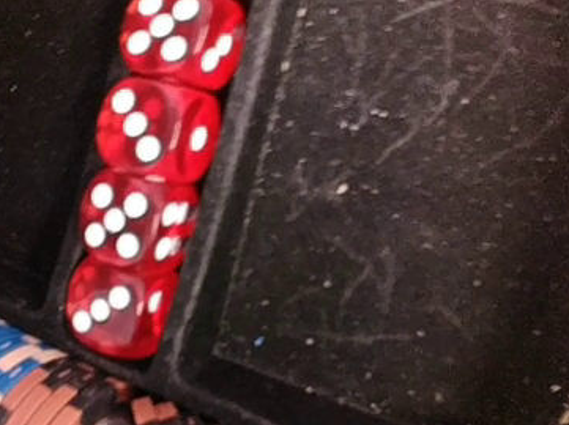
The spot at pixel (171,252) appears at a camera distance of four inches.
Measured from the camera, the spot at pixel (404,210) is four inches away.
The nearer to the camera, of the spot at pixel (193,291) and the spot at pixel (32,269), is the spot at pixel (193,291).
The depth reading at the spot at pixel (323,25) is four inches.
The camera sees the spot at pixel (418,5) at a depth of three inches.
